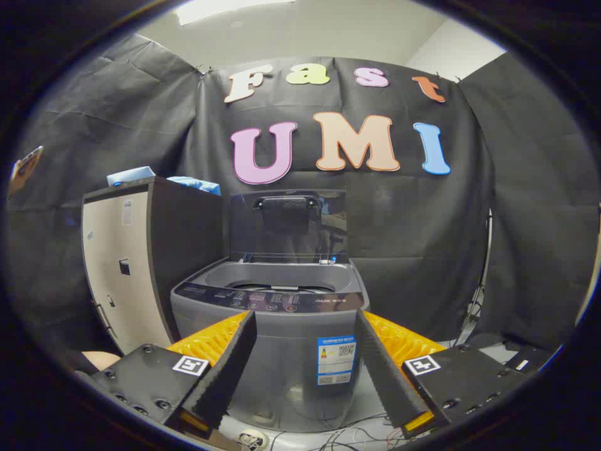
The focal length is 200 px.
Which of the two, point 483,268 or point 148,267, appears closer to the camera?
point 148,267

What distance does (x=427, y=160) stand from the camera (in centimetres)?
66.5

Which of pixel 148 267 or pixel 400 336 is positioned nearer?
pixel 400 336

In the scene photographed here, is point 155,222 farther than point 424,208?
No

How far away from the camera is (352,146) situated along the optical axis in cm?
69.3

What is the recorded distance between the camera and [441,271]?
2.134ft

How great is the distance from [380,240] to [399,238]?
73 mm

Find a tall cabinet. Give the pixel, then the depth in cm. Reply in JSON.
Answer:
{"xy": [146, 264], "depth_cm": 27.5}

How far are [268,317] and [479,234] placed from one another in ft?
2.92

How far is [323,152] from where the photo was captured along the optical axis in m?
0.70

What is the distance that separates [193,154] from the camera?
79.9 centimetres

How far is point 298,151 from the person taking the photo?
719 millimetres

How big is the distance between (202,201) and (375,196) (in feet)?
1.82

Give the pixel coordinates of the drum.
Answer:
(275,286)

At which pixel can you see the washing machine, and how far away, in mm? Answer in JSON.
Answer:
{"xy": [275, 332], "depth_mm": 236}

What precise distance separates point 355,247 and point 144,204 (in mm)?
636

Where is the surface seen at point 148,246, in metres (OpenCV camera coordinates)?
(-0.255, 0.036, 0.275)

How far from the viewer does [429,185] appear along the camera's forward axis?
0.66m

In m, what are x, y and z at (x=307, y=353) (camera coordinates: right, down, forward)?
(0.006, 0.203, 0.233)

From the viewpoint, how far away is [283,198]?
0.54 meters
